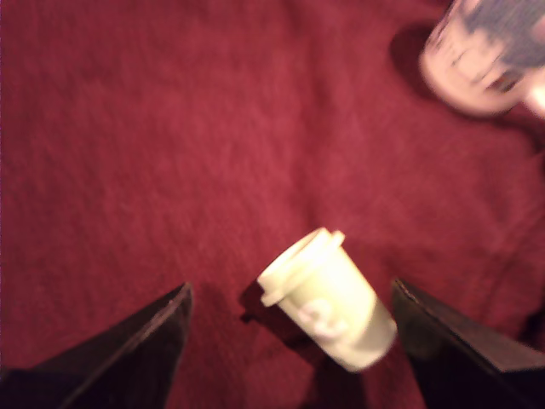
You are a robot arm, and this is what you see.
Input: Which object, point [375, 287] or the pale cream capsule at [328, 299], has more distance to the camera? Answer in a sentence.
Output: Of point [375, 287] and the pale cream capsule at [328, 299], the more remote from the camera is point [375, 287].
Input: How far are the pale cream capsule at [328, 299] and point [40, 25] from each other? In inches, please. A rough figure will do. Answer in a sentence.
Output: A straight line from the pale cream capsule at [328, 299] to point [40, 25] would be 7 in long.
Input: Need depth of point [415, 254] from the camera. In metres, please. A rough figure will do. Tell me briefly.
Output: Point [415, 254] lies at roughly 0.17 m from the camera.
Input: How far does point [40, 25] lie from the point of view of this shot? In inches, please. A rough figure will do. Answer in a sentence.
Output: Seen from the camera, point [40, 25] lies at a depth of 7 in.
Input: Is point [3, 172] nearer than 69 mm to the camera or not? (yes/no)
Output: no
